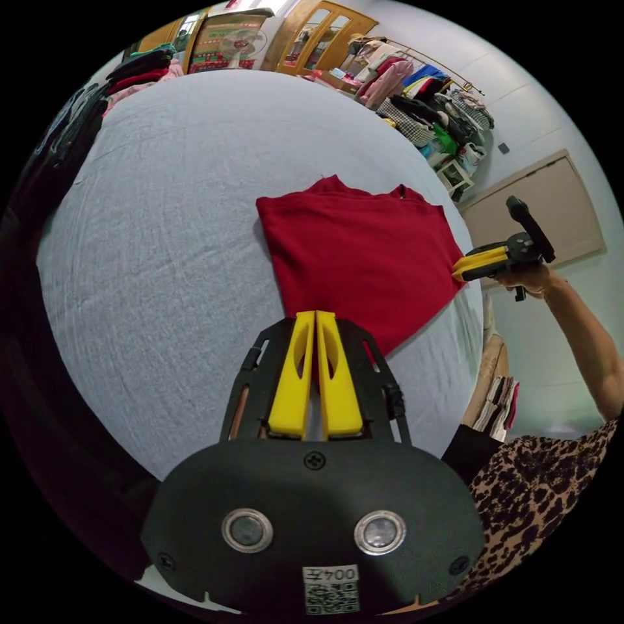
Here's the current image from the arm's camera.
How far does the spot at pixel (307,175) lie from the point of view of this shot?
204 mm.
How far is the spot at pixel (194,426) from the spot at pixel (277,179)?
approx 273 mm
Is the camera more than 100 mm away from the spot at pixel (347,163)?
yes
Compared with the spot at pixel (194,426), is the spot at pixel (285,407) farther from the camera?
no
distance camera the spot at pixel (340,420)
The depth is 63 mm.
Say the depth of the spot at pixel (277,179).
Roughly 184 mm from the viewpoint.
